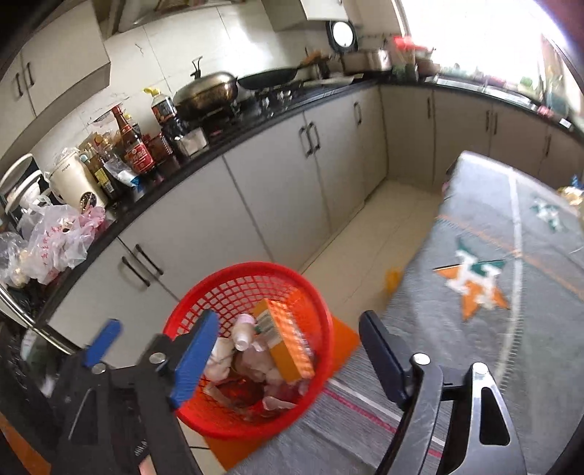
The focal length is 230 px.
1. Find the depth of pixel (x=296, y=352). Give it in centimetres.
About 22.3 cm.
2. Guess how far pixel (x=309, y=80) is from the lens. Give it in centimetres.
It's roughly 128.4 cm from the lens.
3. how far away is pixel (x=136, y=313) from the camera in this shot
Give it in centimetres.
58.6 cm or so.
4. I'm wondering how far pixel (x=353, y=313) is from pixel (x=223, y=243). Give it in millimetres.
Close to 637 mm.
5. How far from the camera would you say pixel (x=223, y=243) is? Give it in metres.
0.752 m, roughly.
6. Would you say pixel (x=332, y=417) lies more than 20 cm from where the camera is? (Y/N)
N
